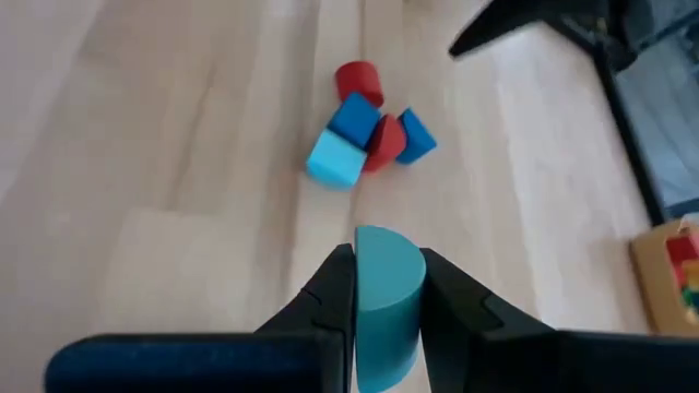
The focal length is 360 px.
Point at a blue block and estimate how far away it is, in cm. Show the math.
Pixel: (355, 119)
Edge pixels: (339, 108), (372, 130)
Size in pixels = √((372 − 339)² + (130 − 108)²) = 40 px
Real size ≈ 2.9 cm
Depth = focal length × real size ÷ size in pixels = 360 × 2.9 ÷ 40 = 26.1 cm
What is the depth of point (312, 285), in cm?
7.8
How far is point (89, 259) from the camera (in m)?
0.17
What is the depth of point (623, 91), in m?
0.62
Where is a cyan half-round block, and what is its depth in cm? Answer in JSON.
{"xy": [391, 268], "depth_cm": 8.8}
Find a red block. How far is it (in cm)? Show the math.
Pixel: (357, 74)
Edge pixels: (339, 90), (379, 81)
Size in pixels = √((379 − 339)² + (90 − 81)²) = 41 px
Real size ≈ 3.4 cm
Depth = focal length × real size ÷ size in pixels = 360 × 3.4 ÷ 41 = 29.9 cm
